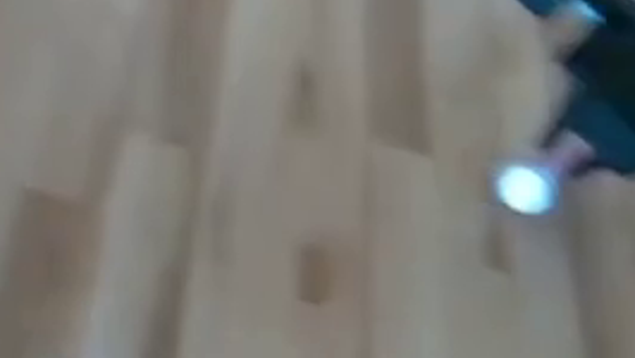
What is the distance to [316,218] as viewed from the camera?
0.419m

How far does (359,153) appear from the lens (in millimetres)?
458

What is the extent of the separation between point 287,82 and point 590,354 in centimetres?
22.6

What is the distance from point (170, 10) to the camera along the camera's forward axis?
1.515 ft

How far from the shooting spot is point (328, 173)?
1.444 ft

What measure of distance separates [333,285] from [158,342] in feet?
0.327

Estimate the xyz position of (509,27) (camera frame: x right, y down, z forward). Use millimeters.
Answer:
(128, -102, 582)

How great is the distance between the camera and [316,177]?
43.4 cm

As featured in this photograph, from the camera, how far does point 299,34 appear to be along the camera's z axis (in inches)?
19.44

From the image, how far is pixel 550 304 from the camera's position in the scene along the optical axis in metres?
0.452

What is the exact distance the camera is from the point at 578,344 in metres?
0.444

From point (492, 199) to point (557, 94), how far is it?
4.66 inches

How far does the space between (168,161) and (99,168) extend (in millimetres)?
37

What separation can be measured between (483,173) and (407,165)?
0.051m

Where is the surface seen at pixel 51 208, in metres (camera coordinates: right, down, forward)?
(-0.127, 0.013, 0.356)

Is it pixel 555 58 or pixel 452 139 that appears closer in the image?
pixel 452 139

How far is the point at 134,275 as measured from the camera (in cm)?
35.5

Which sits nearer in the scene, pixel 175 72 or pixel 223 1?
pixel 175 72

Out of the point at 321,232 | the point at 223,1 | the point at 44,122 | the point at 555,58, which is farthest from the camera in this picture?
the point at 555,58

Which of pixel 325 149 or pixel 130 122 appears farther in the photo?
pixel 325 149

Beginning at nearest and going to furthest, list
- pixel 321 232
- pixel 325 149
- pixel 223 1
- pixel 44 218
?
pixel 44 218, pixel 321 232, pixel 325 149, pixel 223 1

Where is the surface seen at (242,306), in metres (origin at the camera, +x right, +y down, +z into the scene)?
(-0.037, 0.062, 0.371)

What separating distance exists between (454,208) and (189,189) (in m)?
0.158
